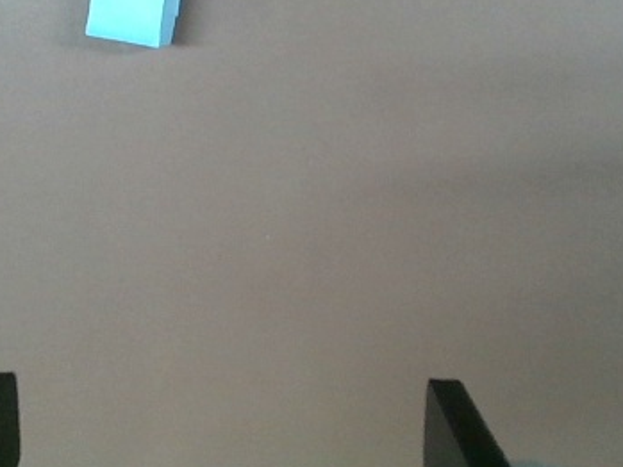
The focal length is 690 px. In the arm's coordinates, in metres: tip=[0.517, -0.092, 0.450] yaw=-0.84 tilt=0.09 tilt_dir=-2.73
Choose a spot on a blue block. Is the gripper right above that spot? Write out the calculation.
Blue block: at (132, 4)
Going straight down, the gripper lands at: (268, 141)
Gap right in the image ≈ -0.101 m
Gap up in the image ≈ 0.117 m
Image right, in the arm's axes = (cos(yaw), sin(yaw)) = (cos(-0.84), sin(-0.84)) = (0.667, -0.745)
Image up, in the arm's axes = (-sin(yaw), cos(yaw)) = (0.745, 0.667)
Move = gap right × image right + gap up × image up = -0.101 × (0.667, -0.745) + 0.117 × (0.745, 0.667) = (0.020, 0.153) m
Target = tip + move = (0.517, -0.092) + (0.020, 0.153) = (0.537, 0.061) m
Length of the move = √(0.020² + 0.153²) = 0.154 m
Lined up (within 0.02 m)? 0.154 ≥ 0.02, so no
